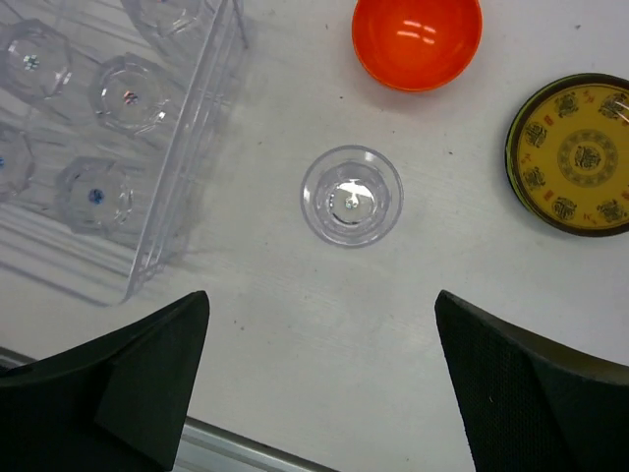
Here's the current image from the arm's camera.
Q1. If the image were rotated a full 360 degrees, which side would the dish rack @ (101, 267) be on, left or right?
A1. Left

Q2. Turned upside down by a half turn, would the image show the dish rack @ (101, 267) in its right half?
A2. Yes

